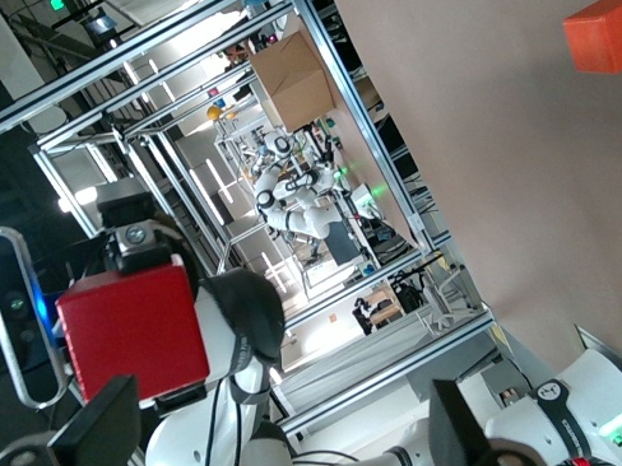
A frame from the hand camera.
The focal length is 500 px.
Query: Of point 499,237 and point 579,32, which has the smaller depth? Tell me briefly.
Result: Point 579,32 is the nearer one.
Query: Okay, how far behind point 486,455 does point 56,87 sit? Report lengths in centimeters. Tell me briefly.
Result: Around 109.9 centimetres, I think.
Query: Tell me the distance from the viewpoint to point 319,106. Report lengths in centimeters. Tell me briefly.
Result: Around 219.4 centimetres.
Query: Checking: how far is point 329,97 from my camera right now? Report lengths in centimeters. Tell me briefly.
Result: Roughly 218.0 centimetres.
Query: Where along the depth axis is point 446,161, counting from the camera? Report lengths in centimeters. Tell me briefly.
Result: Depth: 109.8 centimetres.
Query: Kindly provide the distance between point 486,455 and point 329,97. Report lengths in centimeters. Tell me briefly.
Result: About 217.1 centimetres.
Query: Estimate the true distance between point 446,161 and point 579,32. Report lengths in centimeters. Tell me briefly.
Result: 70.6 centimetres or so.
